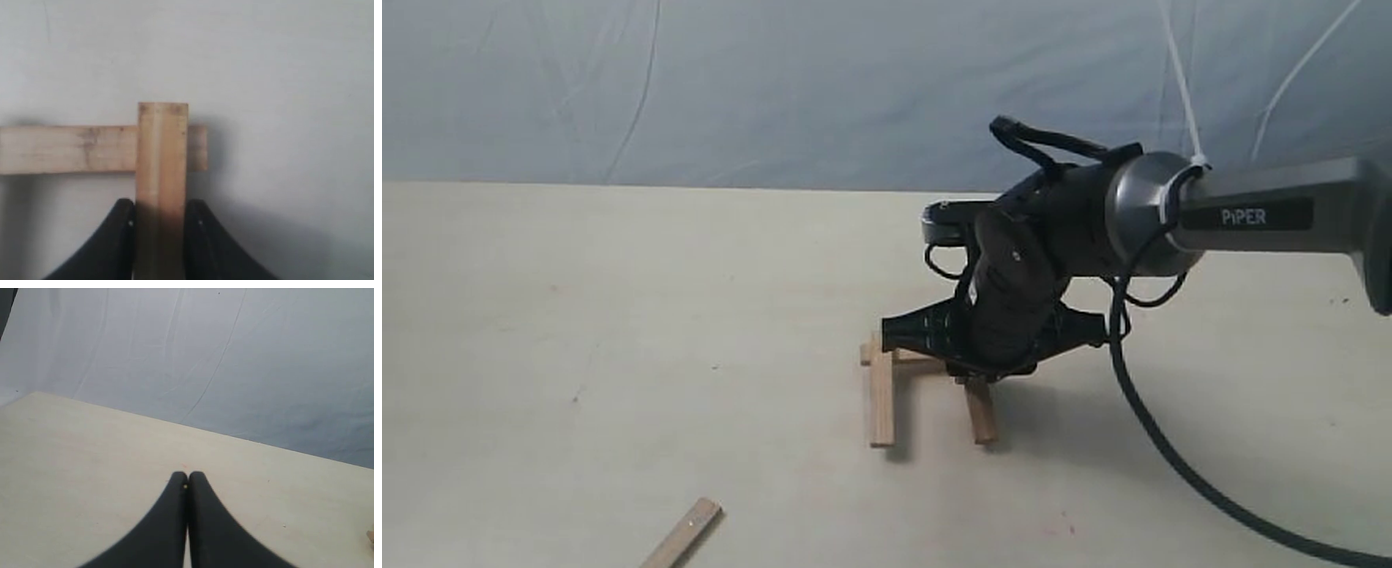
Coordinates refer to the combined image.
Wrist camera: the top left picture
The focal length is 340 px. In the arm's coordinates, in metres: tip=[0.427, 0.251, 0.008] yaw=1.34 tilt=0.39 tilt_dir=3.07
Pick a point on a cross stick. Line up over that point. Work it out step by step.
Cross stick: at (60, 149)
Where the gripper would land: (164, 212)
Offset right in the image ≈ -0.035 m
Offset up in the image ≈ 0.026 m
Image right, in the arm's axes = (cos(yaw), sin(yaw)) = (cos(1.34), sin(1.34)) = (0.229, 0.973)
Image up, in the arm's axes = (-sin(yaw), cos(yaw)) = (-0.973, 0.229)
Move = offset right × image right + offset up × image up = -0.035 × (0.229, 0.973) + 0.026 × (-0.973, 0.229) = (-0.033, -0.028) m
Goal = tip + move = (0.427, 0.251) + (-0.033, -0.028) = (0.394, 0.223) m
Length of the move = √((-0.033)² + (-0.028)²) = 0.043 m
Lined up to begin with (within 0.02 m)? 0.043 ≥ 0.02, so no
